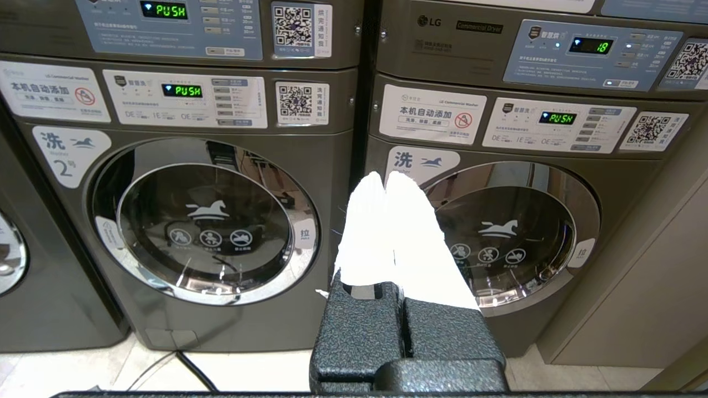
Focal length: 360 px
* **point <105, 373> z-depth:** 1153 millimeters.
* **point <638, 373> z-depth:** 1296 millimeters.
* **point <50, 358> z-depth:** 1172 millimeters.
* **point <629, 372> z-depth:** 1292 millimeters.
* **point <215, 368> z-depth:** 1193 millimeters.
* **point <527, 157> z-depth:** 743 millimeters.
